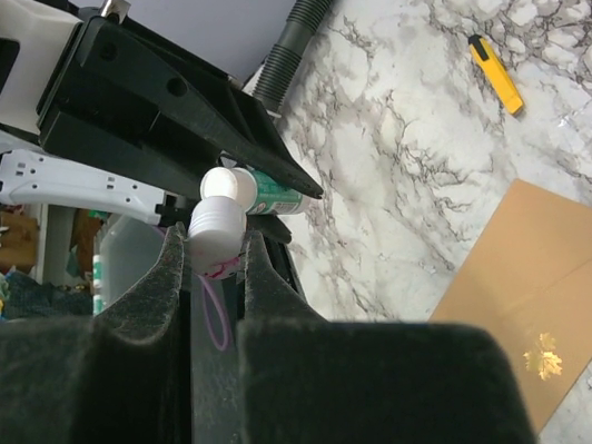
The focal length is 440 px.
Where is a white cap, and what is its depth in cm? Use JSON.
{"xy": [216, 229], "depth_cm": 13.2}
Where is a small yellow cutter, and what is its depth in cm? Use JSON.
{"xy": [481, 51], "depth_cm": 42.3}
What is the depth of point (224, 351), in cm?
61.0
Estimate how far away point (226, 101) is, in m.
0.226
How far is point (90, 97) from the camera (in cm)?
20.3
